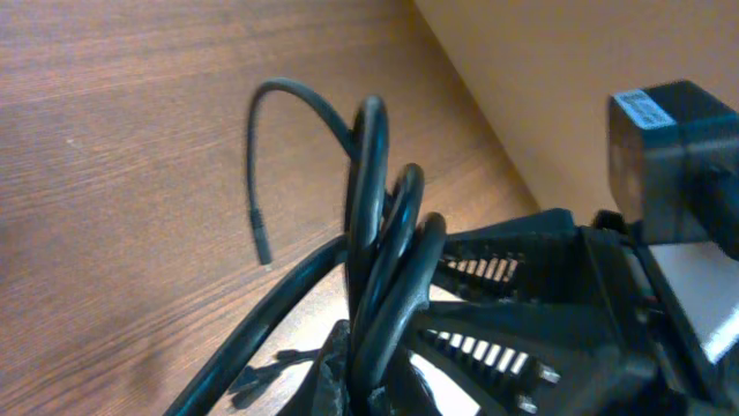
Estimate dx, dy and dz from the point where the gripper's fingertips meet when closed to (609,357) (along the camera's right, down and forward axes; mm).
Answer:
(73, 11, 16)

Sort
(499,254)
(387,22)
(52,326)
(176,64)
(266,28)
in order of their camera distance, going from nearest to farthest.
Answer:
(499,254) < (52,326) < (176,64) < (266,28) < (387,22)

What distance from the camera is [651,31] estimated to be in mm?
601

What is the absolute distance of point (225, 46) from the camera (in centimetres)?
50.7

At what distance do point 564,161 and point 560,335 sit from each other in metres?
0.732

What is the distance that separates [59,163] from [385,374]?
1.391 feet

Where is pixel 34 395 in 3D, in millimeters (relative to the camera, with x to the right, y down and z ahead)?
(-266, 148, 295)

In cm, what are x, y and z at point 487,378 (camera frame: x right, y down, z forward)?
(4.7, 6.8, 14.9)

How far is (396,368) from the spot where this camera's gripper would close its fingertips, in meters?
0.027

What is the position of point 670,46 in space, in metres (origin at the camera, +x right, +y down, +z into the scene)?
(0.480, -0.259, 0.593)

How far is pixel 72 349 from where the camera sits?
31.6 centimetres

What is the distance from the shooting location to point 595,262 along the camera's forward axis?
0.144 m

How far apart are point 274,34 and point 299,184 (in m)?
0.245

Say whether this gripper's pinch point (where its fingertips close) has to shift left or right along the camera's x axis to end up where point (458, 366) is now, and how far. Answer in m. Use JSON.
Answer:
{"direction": "right", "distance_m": 0.036}

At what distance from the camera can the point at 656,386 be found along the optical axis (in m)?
0.112

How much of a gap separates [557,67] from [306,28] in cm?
46.8

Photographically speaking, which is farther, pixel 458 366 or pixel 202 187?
pixel 202 187

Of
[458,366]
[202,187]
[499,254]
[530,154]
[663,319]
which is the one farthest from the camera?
[530,154]

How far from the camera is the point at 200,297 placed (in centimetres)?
38.5

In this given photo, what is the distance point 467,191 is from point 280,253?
0.387 m

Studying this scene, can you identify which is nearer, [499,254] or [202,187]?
[499,254]

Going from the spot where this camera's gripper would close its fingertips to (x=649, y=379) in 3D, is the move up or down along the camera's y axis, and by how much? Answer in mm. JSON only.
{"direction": "down", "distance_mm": 18}

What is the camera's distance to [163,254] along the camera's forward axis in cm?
38.0

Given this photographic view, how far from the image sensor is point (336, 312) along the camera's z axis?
46.3cm

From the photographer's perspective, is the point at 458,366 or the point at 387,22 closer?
the point at 458,366

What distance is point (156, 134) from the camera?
0.416 m

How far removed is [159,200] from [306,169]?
0.185 metres
